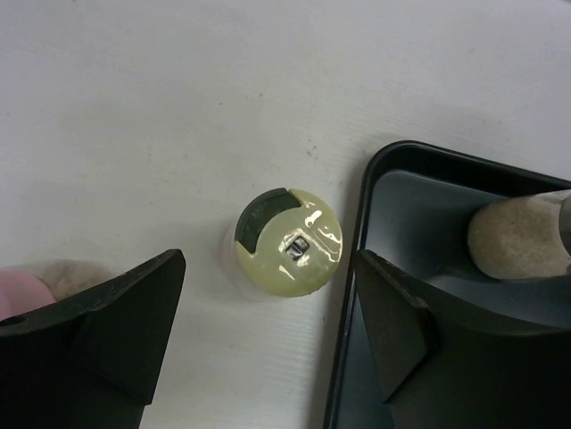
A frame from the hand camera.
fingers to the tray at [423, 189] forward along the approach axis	4.4in
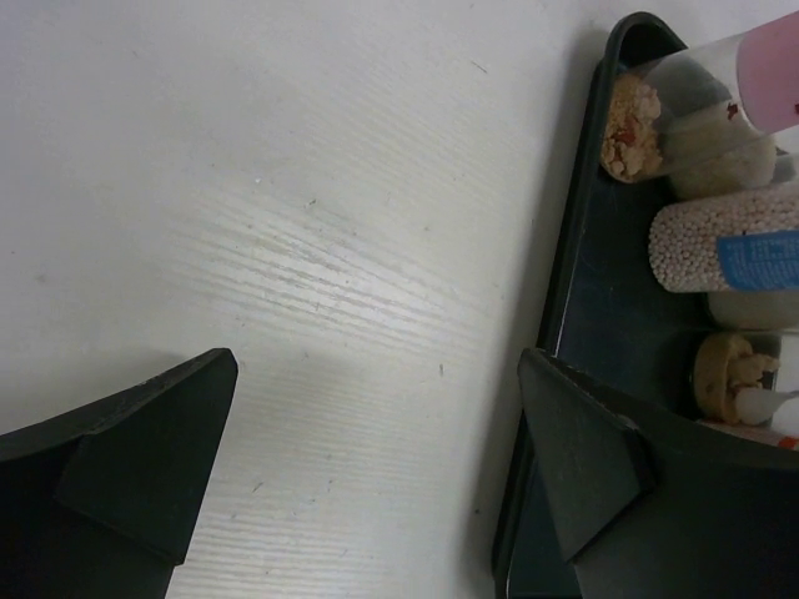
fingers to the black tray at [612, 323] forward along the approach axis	3.7in
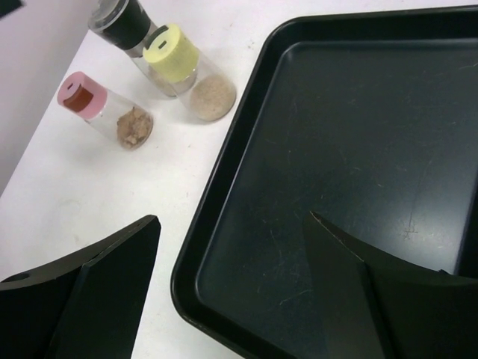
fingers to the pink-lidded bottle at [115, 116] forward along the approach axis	8.7in
